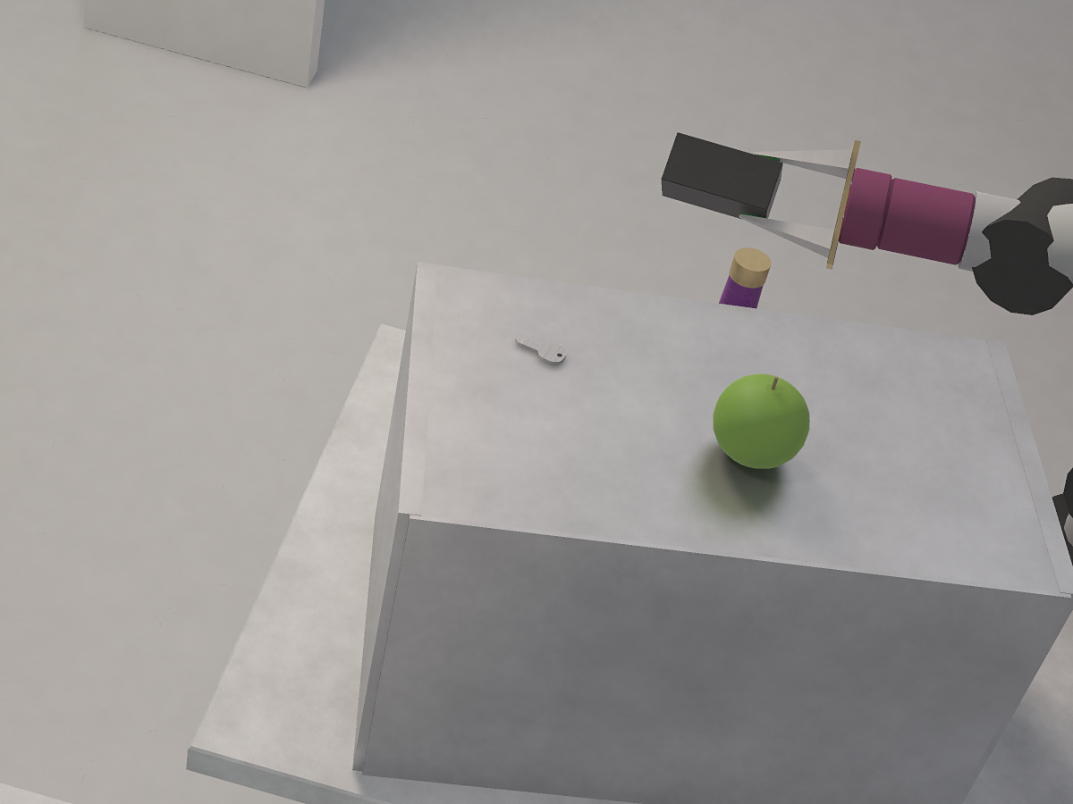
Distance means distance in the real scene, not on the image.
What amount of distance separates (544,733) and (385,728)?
117mm

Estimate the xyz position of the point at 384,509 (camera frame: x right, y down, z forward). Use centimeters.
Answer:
(-11.8, 8.4, 139.5)

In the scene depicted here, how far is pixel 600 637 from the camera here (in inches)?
49.32

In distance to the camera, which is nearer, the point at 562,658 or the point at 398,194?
the point at 562,658

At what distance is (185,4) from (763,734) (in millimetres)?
2470

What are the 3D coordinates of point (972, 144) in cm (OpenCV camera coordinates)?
(91.6, -54.2, 377.4)

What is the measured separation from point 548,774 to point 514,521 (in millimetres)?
268

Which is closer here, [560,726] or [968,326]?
[560,726]

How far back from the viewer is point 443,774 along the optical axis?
1.360m

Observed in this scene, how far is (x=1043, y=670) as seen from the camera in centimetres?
156.4

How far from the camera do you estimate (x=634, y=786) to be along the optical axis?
1.370 metres

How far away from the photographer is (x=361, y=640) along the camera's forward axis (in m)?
1.456

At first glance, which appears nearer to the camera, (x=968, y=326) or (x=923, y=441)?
(x=923, y=441)

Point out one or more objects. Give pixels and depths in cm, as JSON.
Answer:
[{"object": "box", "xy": [720, 178], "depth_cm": 169.4}]

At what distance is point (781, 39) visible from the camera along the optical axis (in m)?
3.959

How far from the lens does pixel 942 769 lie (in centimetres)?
135.7

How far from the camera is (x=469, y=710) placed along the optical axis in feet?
4.289

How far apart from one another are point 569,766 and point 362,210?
2009mm
